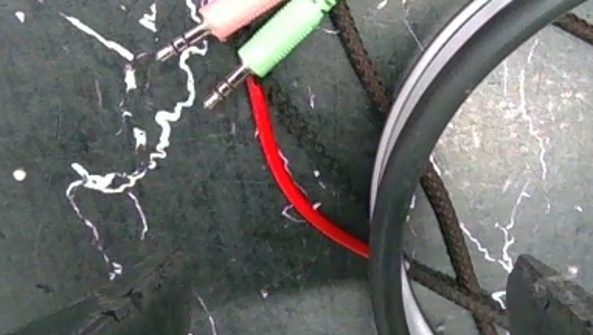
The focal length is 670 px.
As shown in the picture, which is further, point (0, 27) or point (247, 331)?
point (247, 331)

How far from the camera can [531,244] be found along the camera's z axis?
0.186 m

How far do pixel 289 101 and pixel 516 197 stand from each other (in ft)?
0.226

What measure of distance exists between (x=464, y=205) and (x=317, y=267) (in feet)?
0.145

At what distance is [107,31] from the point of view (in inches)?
6.54

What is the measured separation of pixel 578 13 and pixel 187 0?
0.098 meters

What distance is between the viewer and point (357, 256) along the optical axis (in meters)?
0.186

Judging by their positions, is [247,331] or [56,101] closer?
[56,101]

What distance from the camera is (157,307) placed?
126 millimetres

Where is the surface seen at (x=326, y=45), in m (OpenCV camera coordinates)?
(0.008, -0.030, 0.169)

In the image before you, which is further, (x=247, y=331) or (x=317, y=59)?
(x=247, y=331)

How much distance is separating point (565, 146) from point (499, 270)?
4.0cm

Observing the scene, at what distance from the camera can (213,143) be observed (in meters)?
0.175

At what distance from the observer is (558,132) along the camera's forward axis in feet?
0.580

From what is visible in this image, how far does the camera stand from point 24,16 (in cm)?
16.4

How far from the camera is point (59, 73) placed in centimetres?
16.9

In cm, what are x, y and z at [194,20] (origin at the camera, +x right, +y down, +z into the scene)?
(-2.4, -3.5, 16.6)

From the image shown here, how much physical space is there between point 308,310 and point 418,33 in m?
0.082

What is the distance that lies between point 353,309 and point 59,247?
8.1 centimetres

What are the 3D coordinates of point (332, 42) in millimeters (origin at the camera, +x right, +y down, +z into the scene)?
(9, -31, 169)

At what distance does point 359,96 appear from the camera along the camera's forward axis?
17.2cm
